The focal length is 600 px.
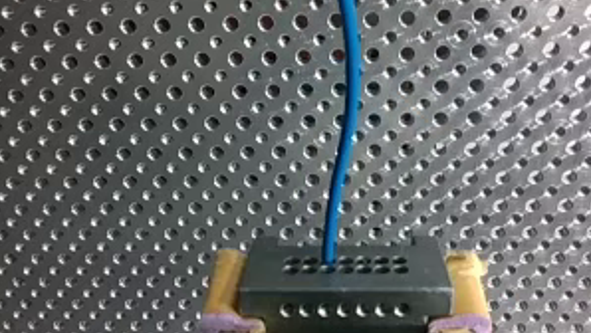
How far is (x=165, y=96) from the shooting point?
372 millimetres

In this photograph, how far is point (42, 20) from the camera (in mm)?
362

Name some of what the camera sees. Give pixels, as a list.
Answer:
- blue cable (350, 131)
- grey connector (344, 276)

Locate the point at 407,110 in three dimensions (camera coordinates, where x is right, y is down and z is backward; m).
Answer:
(0.067, -0.034, -0.354)

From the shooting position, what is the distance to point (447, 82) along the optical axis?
1.133 feet

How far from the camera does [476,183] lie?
1.209 ft

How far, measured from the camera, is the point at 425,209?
38.1 cm

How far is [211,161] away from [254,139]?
3.3 centimetres

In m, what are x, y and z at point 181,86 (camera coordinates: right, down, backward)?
(-0.068, -0.048, -0.367)

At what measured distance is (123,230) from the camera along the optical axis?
419 millimetres

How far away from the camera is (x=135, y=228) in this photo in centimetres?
41.6

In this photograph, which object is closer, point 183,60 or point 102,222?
point 183,60

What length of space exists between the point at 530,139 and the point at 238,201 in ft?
0.618

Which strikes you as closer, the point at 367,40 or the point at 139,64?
the point at 367,40

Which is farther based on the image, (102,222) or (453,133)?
(102,222)

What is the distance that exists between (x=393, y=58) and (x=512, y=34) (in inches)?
2.63

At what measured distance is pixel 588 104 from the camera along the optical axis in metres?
0.338

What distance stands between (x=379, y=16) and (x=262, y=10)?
0.216ft
